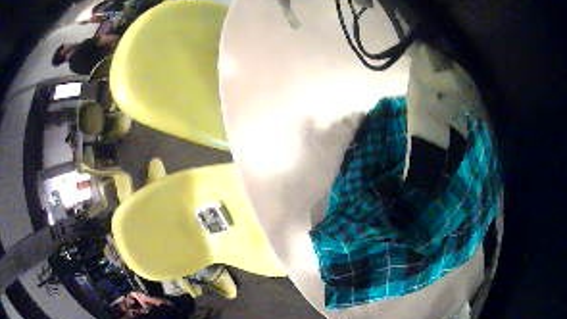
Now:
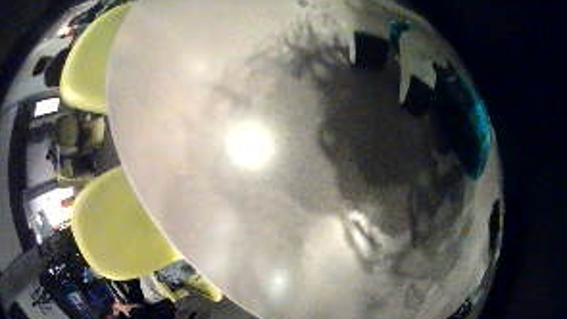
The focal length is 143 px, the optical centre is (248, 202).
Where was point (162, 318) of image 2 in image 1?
[183, 312]
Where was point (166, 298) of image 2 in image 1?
[186, 293]
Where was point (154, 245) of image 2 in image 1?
[195, 249]
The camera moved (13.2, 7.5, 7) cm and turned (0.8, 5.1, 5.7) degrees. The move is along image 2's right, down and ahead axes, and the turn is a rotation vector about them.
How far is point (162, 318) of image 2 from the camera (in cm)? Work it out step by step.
Same point in image 1: (183, 312)
Lens distortion: too large to triangulate
Depth by eye ~ 76.6 cm
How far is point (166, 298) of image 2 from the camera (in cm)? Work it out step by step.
Same point in image 1: (186, 293)
Lens distortion: too large to triangulate
Depth by eye ~ 93.2 cm
